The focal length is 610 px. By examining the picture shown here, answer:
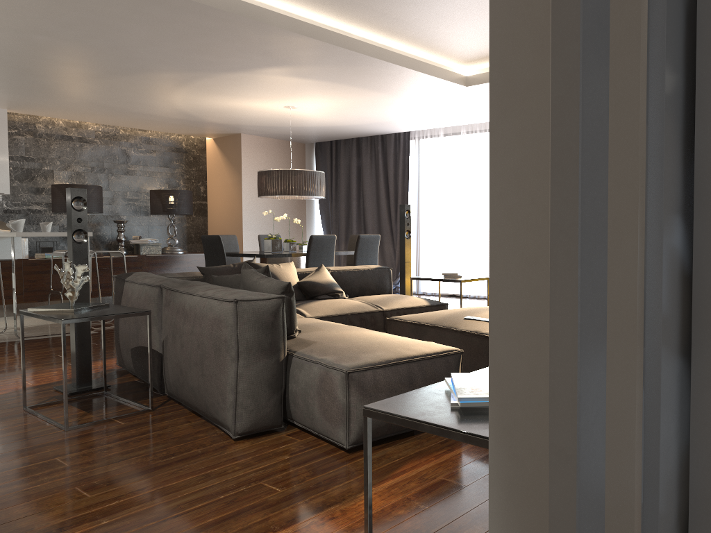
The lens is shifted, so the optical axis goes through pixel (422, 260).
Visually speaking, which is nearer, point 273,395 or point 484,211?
point 273,395

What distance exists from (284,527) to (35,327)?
5685mm

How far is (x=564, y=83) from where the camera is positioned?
0.54m

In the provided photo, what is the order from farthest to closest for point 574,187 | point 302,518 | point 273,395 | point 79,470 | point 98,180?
point 98,180
point 273,395
point 79,470
point 302,518
point 574,187

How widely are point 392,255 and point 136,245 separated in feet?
12.4

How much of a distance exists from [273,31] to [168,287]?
2178mm

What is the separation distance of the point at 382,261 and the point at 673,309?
9212 millimetres

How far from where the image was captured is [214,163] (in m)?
9.76

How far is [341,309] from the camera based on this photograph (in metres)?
4.60

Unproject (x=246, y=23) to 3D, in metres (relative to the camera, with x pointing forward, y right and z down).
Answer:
(4.41, -1.27, -1.71)

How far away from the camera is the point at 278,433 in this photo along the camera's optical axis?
9.86 feet

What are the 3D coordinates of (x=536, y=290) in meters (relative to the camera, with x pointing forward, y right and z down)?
(0.92, 0.17, 0.05)

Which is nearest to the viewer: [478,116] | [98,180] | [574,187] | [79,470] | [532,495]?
[574,187]

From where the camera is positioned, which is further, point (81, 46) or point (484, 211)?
point (484, 211)

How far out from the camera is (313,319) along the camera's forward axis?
4.11 metres

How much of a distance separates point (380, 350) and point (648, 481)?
233 cm

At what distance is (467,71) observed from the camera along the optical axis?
6.45m

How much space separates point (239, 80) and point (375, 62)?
1550mm

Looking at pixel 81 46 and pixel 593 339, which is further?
pixel 81 46

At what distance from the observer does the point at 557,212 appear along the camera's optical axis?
21.5 inches

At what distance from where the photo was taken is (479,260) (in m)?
9.05

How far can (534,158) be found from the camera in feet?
3.00

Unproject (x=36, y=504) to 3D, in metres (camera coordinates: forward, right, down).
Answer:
(2.22, -1.41, 0.89)
